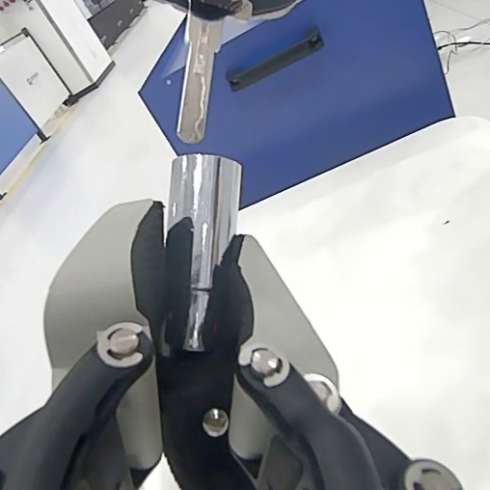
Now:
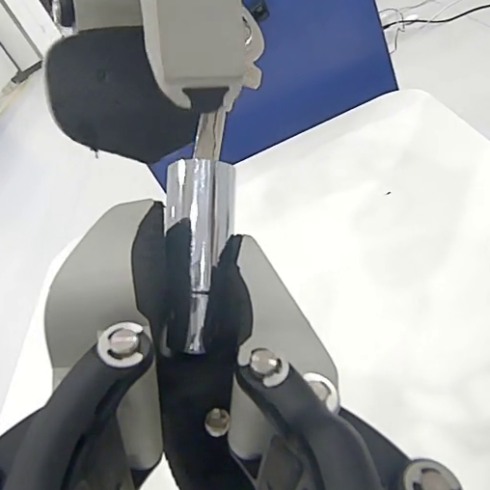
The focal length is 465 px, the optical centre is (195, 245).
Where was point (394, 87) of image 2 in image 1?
[450, 114]
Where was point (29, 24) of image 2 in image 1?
[81, 50]
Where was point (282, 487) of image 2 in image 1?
on the gripper
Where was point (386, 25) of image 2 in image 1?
[439, 48]
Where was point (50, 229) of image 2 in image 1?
hidden
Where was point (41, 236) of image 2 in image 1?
hidden
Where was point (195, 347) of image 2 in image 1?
moved
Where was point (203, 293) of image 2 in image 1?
moved
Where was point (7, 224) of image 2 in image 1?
[56, 241]
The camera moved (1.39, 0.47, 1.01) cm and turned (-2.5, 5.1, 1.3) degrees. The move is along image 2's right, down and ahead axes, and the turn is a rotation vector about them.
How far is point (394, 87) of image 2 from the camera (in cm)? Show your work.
In image 1: (450, 114)
Lens distortion: too large to triangulate
Depth by eye ≈ 67.7 cm
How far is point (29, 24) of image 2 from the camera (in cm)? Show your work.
In image 1: (81, 50)
Lens distortion: small
Corrected for the turn = (81, 50) rotated by (2.5, -5.1, -1.3) degrees = (28, 23)
Shift in x = 28 − 29 = -1 px, too small to triangulate
Depth by eye ≈ 603.6 cm
